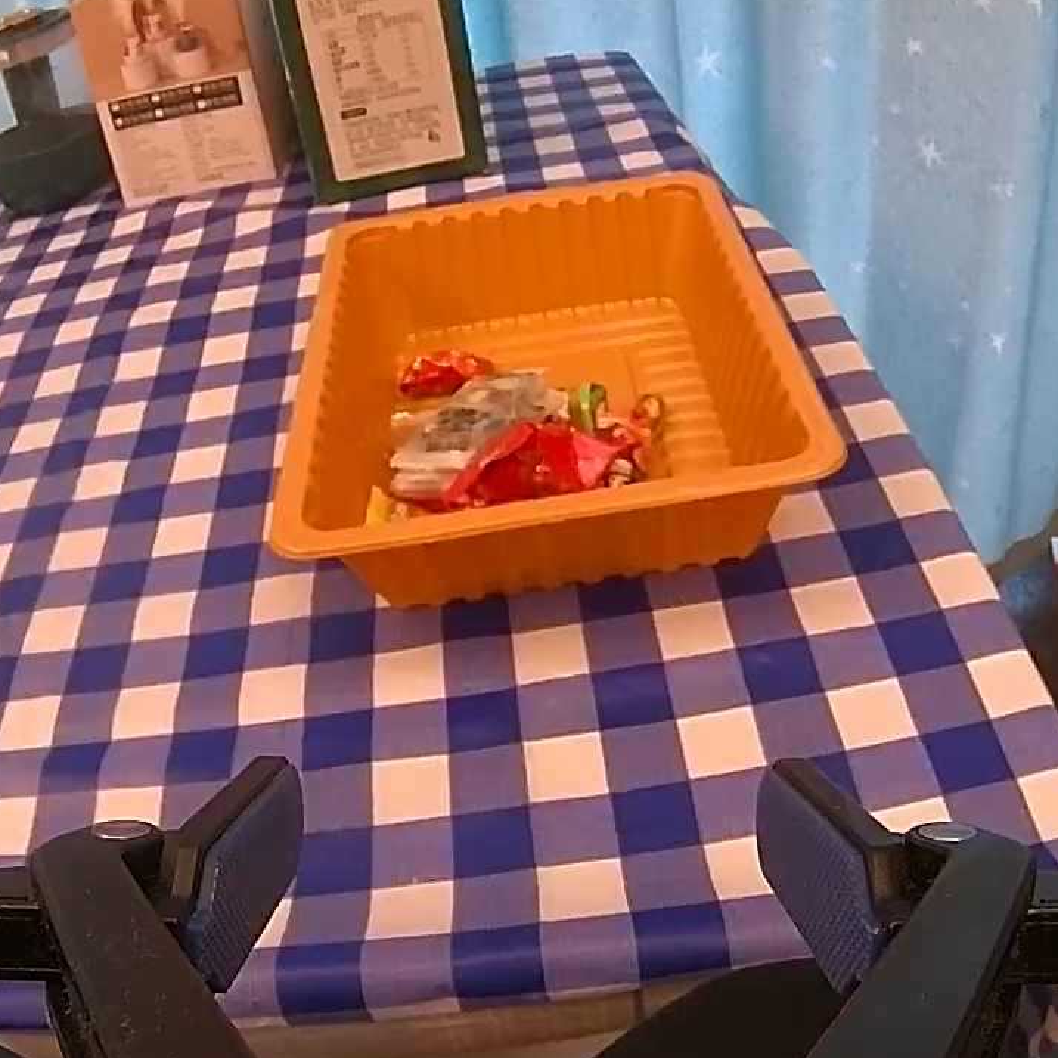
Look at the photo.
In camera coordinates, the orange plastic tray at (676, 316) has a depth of 60.5 centimetres.
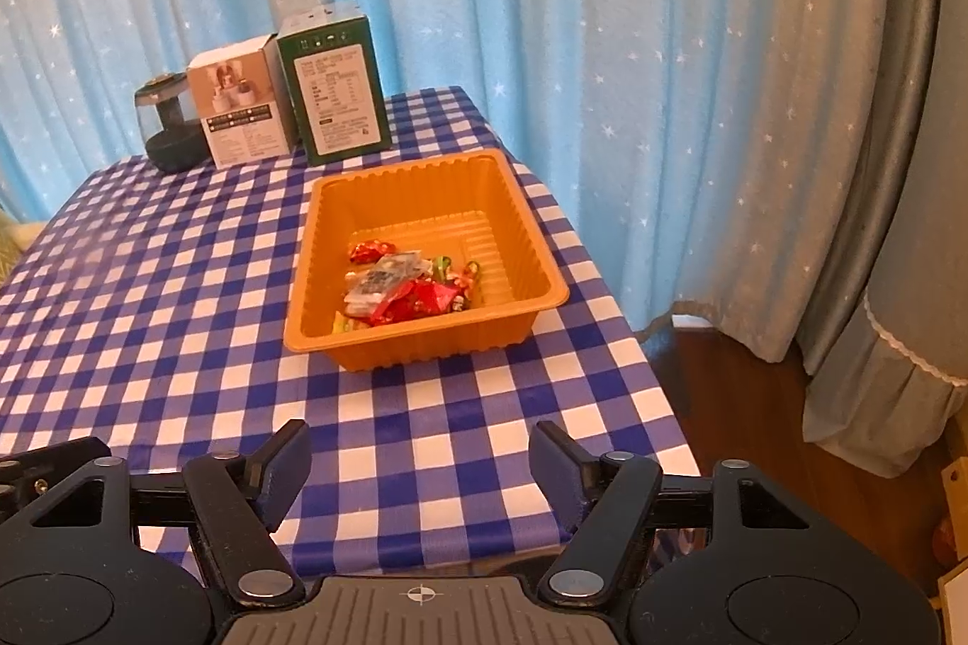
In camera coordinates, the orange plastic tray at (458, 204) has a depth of 60.2 centimetres.
